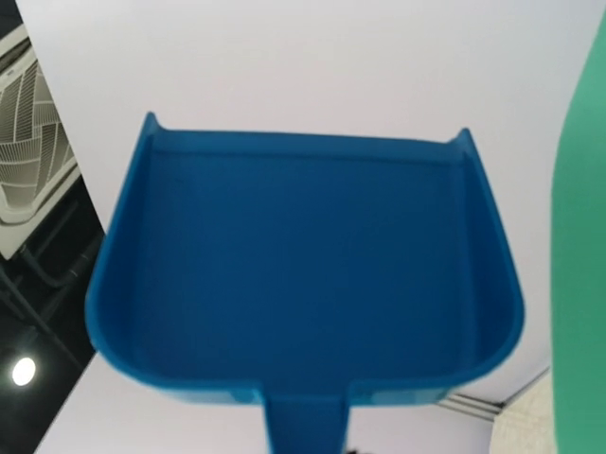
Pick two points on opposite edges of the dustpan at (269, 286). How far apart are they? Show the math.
Actual size ≈ 11.4 cm
Edges: (92, 278), (521, 299)
Size in the image = √((521 - 92)² + (299 - 278)²) = 430 px
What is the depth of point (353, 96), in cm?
54.7
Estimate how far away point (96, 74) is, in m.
0.673
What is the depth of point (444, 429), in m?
1.017
